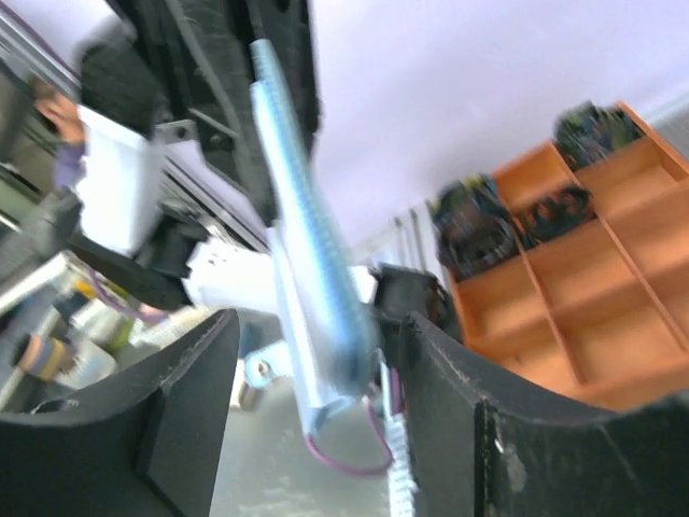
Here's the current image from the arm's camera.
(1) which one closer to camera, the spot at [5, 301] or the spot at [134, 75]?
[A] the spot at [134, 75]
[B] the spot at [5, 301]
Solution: [A] the spot at [134, 75]
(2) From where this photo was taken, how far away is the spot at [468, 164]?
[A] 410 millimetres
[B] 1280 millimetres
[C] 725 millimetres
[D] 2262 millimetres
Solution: [C] 725 millimetres
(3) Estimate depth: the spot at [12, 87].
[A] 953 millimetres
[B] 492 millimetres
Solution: [B] 492 millimetres
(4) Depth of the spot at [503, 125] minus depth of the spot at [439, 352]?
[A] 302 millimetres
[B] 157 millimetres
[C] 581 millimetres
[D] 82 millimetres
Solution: [C] 581 millimetres
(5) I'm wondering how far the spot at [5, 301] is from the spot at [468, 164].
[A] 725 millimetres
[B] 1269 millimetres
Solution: [A] 725 millimetres
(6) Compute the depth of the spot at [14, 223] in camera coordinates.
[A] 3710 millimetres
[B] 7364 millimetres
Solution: [A] 3710 millimetres
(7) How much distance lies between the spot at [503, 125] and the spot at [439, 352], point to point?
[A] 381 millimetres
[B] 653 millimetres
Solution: [B] 653 millimetres
